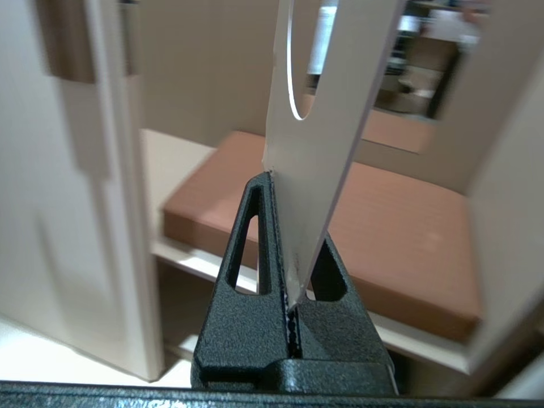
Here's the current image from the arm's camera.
Q1. Tell me how far into the scene the surface at (484, 124) sits, measured from the camera. Give it in mm.
A1. approximately 921 millimeters

Q2. Which is farther out, the surface at (443, 260) or the surface at (76, 369)?
A2. the surface at (76, 369)

Q3. Which of these is closer to the viewer: the surface at (132, 90) or the surface at (114, 235)?
A3. the surface at (132, 90)

Q4. Work out which of the surface at (236, 148) and the surface at (22, 45) is closer to the camera.
A4. the surface at (22, 45)

Q5. What's the distance between the surface at (484, 124) and the surface at (114, 235) (mm)?
A5. approximately 882 millimeters

Q6. Kindly provide the distance between the surface at (236, 148) and the surface at (132, 90). Give it in mm.
A6. approximately 503 millimeters

